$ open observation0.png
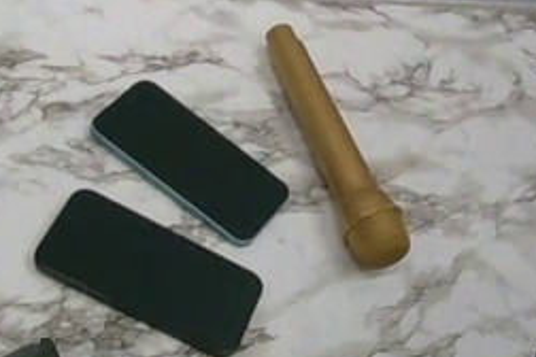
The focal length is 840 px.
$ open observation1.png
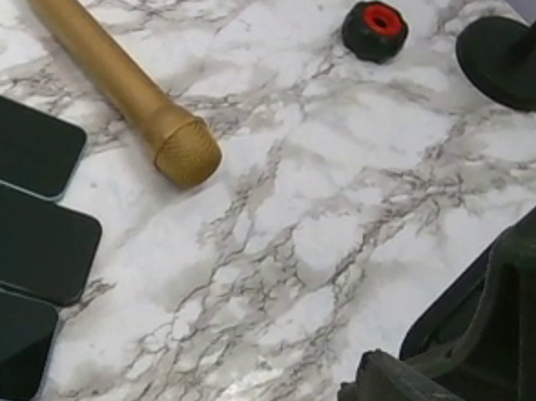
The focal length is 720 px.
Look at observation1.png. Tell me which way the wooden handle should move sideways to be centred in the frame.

right

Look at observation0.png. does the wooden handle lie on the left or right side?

right

